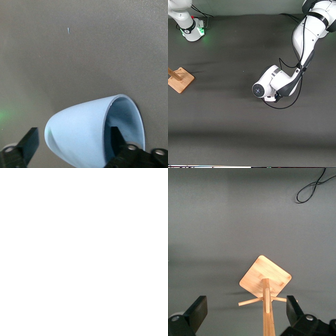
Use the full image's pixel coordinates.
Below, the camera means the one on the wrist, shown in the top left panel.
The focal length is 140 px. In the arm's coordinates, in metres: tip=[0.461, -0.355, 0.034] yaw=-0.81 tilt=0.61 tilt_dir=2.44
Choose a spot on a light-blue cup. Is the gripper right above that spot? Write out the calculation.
Light-blue cup: pixel (86, 134)
Where the gripper would land: (75, 136)
Gap right in the image ~ 0.034 m
Gap up in the image ~ 0.026 m
Image right, in the arm's axes = (cos(yaw), sin(yaw)) = (cos(-0.81), sin(-0.81)) = (0.689, -0.724)
Image up, in the arm's axes = (-sin(yaw), cos(yaw)) = (0.724, 0.689)
Move = gap right * image right + gap up * image up = 0.034 * (0.689, -0.724) + 0.026 * (0.724, 0.689) = (0.042, -0.007) m
Goal = tip + move = (0.461, -0.355) + (0.042, -0.007) = (0.503, -0.362) m
Length of the move = sqrt(0.042**2 + (-0.007)**2) = 0.043 m
Lined up (within 0.02 m)? 0.043 >= 0.02, so no
